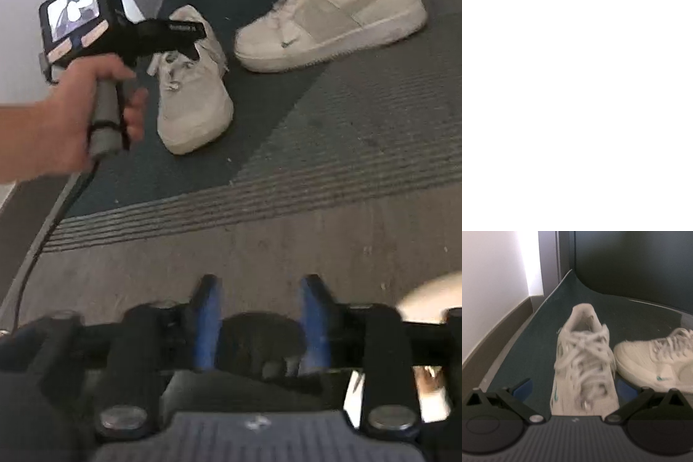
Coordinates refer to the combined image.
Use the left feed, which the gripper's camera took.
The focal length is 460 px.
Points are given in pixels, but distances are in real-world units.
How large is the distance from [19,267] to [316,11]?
0.53 metres

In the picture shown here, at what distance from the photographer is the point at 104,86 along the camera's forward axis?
402 millimetres

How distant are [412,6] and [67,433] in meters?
0.58

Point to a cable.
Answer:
(38, 250)

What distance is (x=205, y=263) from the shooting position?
1.392 ft

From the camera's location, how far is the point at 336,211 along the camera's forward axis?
0.39 meters

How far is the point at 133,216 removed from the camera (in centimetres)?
54.3

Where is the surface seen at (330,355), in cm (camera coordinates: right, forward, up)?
(2.1, 9.7, -2.8)

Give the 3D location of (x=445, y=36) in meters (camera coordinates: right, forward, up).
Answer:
(0.255, 0.473, 0.229)

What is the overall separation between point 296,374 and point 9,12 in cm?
71.9

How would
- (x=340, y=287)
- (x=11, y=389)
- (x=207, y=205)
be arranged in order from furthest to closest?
(x=207, y=205) → (x=340, y=287) → (x=11, y=389)

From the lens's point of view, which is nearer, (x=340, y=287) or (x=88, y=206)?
(x=340, y=287)

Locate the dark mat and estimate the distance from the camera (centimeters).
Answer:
(190, 177), 53.6 centimeters

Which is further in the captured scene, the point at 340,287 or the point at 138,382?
the point at 340,287

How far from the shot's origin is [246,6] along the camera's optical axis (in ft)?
2.78

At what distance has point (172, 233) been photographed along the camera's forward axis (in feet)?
1.58

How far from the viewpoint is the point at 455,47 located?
0.45 m

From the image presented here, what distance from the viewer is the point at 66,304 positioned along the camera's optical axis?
1.607 ft

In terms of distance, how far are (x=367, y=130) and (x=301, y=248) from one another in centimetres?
14.8
